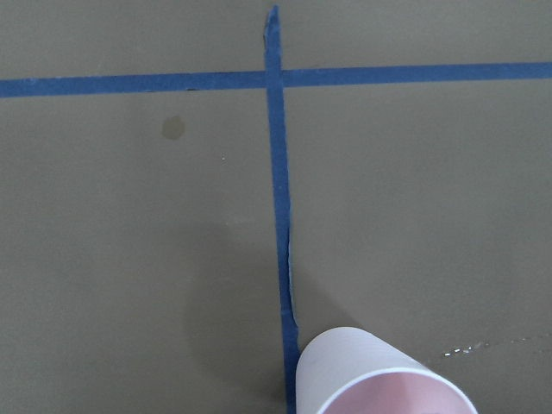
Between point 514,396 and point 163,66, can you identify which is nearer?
point 163,66

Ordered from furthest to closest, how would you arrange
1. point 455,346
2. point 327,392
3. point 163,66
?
point 455,346, point 163,66, point 327,392

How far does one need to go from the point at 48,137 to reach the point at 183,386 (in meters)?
0.163

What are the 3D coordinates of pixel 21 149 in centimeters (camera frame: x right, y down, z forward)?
(-14.3, -3.4, 22.4)

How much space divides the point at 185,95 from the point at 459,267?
195 mm

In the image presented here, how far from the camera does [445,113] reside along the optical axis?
0.802 feet

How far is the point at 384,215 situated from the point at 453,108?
0.256 ft

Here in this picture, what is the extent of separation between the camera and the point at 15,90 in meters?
0.223

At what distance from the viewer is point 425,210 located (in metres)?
0.245

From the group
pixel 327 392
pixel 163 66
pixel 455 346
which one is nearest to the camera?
pixel 327 392

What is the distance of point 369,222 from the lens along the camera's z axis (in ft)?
0.796

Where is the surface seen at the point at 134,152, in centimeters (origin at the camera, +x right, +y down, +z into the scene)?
(-8.1, -3.3, 22.9)

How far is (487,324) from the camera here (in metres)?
0.251

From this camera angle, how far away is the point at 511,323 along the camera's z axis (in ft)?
0.827

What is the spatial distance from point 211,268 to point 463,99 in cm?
18.4

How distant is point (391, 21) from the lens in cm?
24.0

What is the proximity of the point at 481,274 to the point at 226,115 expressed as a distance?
18.4 centimetres

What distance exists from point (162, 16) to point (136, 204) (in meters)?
0.108

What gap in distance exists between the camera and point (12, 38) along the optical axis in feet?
0.728

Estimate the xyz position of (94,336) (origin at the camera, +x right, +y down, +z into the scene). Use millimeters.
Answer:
(-105, 73, 231)

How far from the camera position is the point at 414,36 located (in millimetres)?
242

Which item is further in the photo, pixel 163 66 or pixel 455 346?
pixel 455 346

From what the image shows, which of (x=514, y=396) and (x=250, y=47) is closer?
(x=250, y=47)
